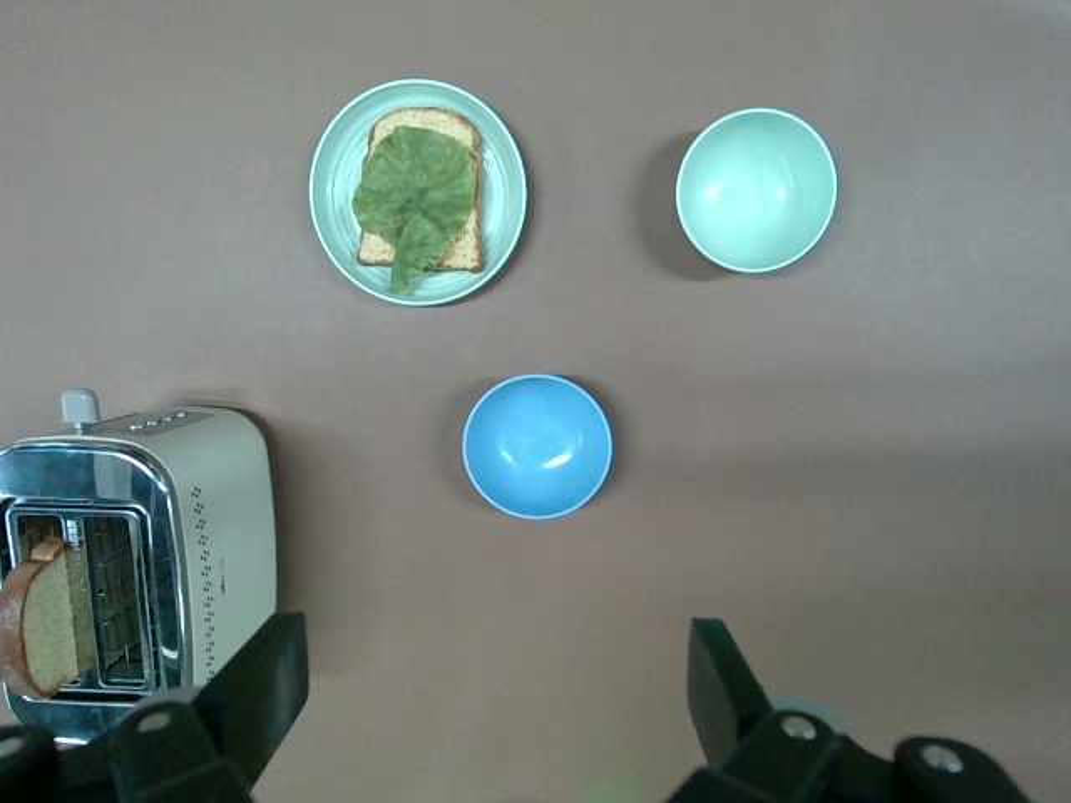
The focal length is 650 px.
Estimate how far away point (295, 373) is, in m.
0.642
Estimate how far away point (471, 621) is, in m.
0.674
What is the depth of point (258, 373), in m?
0.643
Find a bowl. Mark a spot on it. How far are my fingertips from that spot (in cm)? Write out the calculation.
Where the fingertips would meet: pixel (500, 653), depth ≈ 16.4 cm
Bowl: pixel (757, 179), depth ≈ 58.4 cm
Ahead = object depth − fingertip depth = 58.4 − 16.4 = 42.0 cm
Right of the fingertips ≈ 20.6 cm
Down from the fingertips ≈ -26.9 cm
Distance = √(ahead² + right² + down²) = √(42.0² + 20.6² + (-26.9)²) = 54.0 cm
